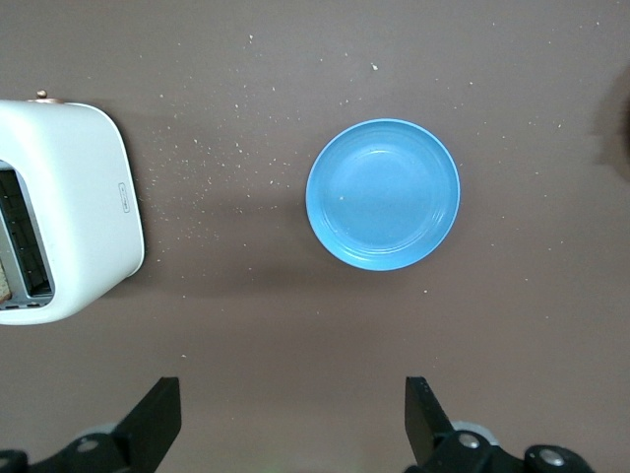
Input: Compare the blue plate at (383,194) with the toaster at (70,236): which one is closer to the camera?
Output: The toaster.
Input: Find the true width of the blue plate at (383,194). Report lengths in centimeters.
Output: About 19.9 cm.
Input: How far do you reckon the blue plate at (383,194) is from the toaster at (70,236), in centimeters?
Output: About 36.1 cm.
